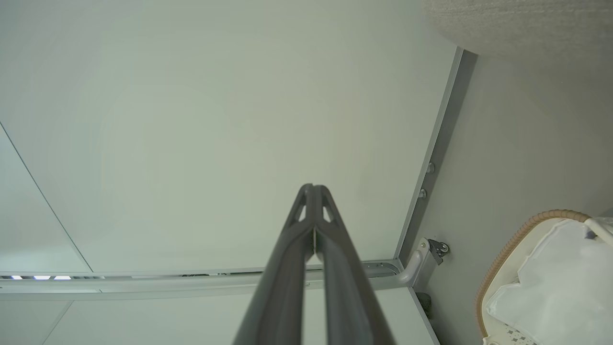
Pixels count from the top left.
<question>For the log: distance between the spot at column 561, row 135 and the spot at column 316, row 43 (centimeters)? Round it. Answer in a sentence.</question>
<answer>My estimate is 52 centimeters.</answer>
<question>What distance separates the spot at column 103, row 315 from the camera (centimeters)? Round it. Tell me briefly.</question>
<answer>68 centimeters from the camera.</answer>
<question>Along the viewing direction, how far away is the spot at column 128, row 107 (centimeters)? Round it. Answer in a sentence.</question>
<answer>It's roughly 57 centimeters from the lens.</answer>
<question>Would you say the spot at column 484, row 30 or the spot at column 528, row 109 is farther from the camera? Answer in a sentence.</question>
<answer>That's the spot at column 528, row 109.</answer>
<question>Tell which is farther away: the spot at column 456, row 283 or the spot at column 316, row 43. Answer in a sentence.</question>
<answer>That would be the spot at column 456, row 283.</answer>
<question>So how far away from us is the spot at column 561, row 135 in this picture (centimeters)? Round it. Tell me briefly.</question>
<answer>40 centimeters.</answer>
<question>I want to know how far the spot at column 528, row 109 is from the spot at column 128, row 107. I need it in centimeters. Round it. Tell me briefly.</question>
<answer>Roughly 91 centimeters in a straight line.</answer>
